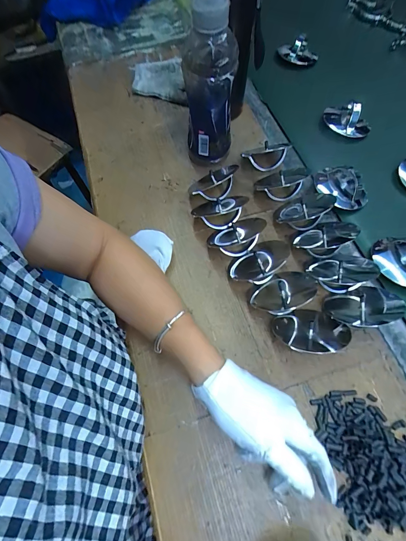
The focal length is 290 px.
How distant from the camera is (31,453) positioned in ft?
0.58

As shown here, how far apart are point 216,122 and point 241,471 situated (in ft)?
1.42

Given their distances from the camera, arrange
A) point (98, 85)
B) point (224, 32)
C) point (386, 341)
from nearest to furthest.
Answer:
point (224, 32) < point (386, 341) < point (98, 85)

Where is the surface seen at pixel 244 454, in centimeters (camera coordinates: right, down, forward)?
(4.0, 18.1, 29.4)

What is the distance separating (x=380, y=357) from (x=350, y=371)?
0.04m

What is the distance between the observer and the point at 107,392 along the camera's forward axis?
26.7 centimetres

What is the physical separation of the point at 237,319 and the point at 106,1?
0.80 meters

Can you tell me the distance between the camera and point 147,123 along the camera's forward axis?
1.800ft

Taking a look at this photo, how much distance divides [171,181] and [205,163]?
0.06 metres

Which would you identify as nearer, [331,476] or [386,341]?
[331,476]

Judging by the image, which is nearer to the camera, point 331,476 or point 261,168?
point 331,476

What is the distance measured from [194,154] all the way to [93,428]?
1.343 ft

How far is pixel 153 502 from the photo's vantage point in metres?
0.31

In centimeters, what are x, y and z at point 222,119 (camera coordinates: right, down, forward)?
(2.7, -21.4, 41.5)

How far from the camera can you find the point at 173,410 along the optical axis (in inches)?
13.45

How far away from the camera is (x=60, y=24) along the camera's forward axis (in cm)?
69.3

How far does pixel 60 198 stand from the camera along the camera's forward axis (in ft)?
1.01

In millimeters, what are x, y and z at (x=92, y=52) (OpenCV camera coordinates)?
(-252, -497, 657)

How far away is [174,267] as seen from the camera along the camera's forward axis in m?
0.42

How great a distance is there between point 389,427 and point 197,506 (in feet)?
0.72

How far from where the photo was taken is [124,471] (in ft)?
0.82

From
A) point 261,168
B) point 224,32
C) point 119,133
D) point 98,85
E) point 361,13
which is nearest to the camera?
point 224,32

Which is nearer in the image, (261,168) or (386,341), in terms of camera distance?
(386,341)
